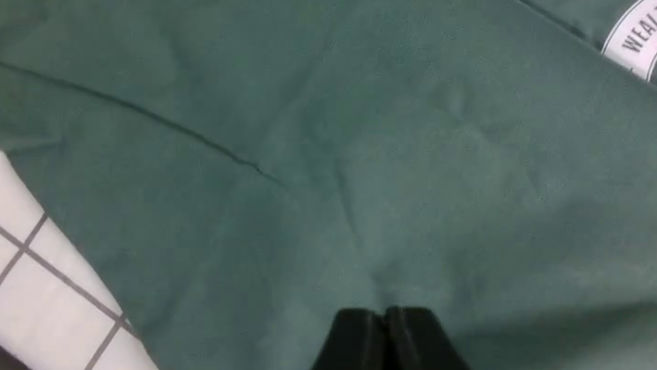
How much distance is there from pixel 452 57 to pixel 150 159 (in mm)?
119

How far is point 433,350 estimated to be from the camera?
0.10 meters

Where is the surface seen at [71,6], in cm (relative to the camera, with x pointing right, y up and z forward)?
(-10.0, 7.0, 33.0)

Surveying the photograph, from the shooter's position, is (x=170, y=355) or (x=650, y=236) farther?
(x=170, y=355)

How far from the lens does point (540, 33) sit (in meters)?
0.29

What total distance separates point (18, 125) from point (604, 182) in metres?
0.22

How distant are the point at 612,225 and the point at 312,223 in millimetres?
103

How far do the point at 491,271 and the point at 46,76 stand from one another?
186 mm

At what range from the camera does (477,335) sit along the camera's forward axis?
289 mm

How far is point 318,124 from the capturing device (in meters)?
0.30

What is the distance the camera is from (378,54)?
0.30 meters

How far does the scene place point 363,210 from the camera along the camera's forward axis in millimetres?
296

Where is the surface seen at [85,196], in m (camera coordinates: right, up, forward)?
(-0.093, -0.004, 0.326)

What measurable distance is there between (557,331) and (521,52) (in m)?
0.10

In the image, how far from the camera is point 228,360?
1.016 ft

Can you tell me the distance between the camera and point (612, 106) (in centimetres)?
28.1

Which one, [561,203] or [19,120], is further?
[19,120]

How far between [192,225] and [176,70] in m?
0.06

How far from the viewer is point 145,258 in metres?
0.32

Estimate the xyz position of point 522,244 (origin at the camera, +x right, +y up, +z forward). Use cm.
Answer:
(6.6, -2.0, 28.5)

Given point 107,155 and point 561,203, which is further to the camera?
point 107,155
